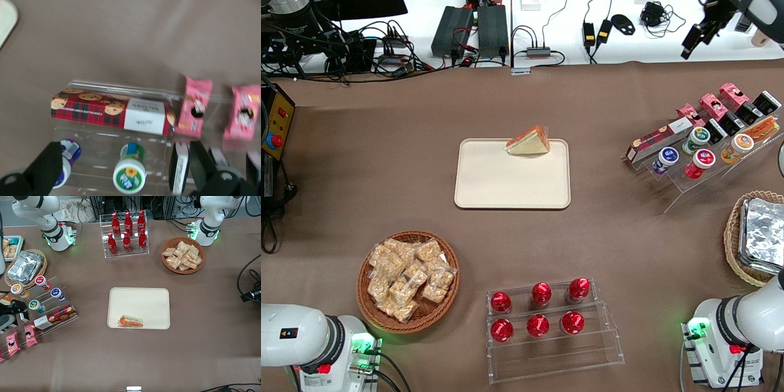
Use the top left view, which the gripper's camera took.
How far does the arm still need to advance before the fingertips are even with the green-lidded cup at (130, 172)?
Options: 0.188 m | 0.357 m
0.188 m
